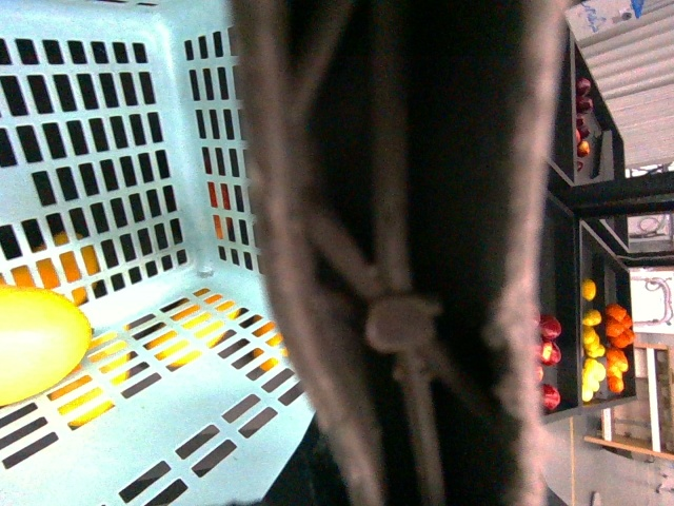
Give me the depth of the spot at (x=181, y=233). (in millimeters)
approx. 342 millimeters

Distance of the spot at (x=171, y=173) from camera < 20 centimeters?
no

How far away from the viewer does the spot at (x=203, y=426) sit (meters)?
approx. 0.238 meters

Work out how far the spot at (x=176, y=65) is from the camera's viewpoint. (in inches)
approx. 11.5 inches

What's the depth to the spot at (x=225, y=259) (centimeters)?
approx. 34.8 centimeters

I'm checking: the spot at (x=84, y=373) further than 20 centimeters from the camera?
yes

